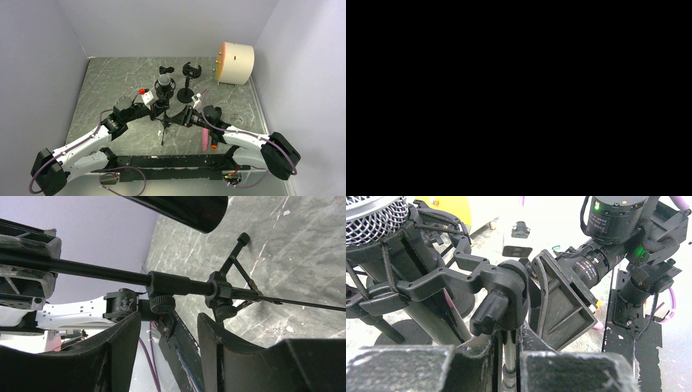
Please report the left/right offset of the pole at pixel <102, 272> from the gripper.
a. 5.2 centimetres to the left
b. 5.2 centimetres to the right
a.
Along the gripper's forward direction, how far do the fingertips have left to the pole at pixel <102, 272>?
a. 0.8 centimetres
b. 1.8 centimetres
b.
